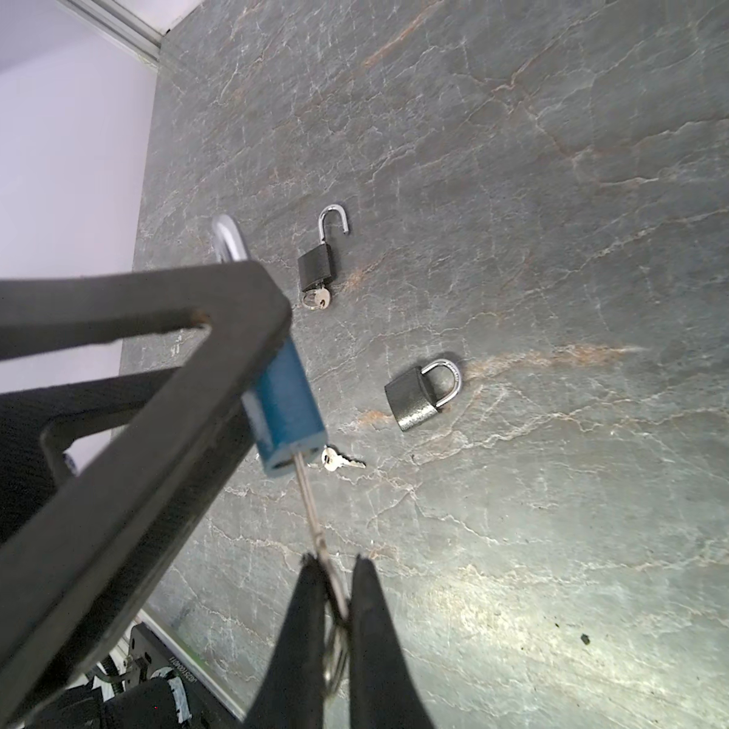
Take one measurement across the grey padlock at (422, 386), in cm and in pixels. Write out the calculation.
Actual size ≈ 3.1 cm
Opposite edges: (412, 368), (437, 413)
Size in pixels = √((437 - 412)² + (413 - 368)²) = 51 px
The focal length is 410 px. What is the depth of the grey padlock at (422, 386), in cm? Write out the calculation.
Distance = focal length × actual size / size in pixels = 410 × 3.1 / 51 = 24.9 cm
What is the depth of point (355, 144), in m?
0.333
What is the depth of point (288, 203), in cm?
38.0
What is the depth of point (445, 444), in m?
0.257
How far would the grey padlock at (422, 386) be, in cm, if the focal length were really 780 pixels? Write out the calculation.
Distance = focal length × actual size / size in pixels = 780 × 3.1 / 51 = 47.4 cm
